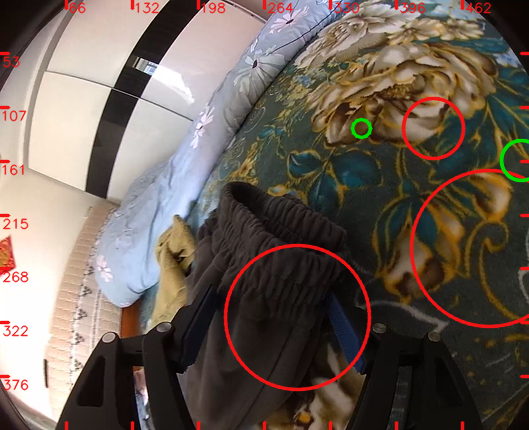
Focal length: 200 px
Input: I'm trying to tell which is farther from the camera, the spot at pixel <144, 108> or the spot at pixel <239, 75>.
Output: the spot at pixel <144, 108>
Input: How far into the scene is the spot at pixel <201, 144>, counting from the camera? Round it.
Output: 48 cm
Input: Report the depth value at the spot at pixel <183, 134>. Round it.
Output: 145 cm
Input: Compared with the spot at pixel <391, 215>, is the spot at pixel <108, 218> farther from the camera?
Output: yes
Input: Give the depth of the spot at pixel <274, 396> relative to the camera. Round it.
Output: 10 cm
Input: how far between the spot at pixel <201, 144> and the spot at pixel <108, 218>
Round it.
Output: 144 cm
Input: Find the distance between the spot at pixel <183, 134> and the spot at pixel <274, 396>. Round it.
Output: 179 cm
